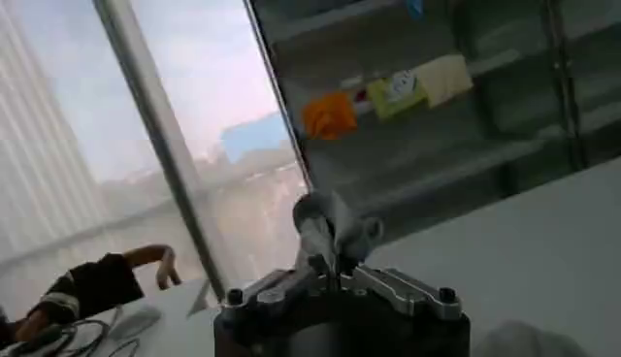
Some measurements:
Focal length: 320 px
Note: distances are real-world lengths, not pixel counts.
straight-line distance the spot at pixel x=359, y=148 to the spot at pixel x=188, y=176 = 96cm
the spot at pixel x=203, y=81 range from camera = 172cm
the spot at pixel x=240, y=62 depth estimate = 171cm
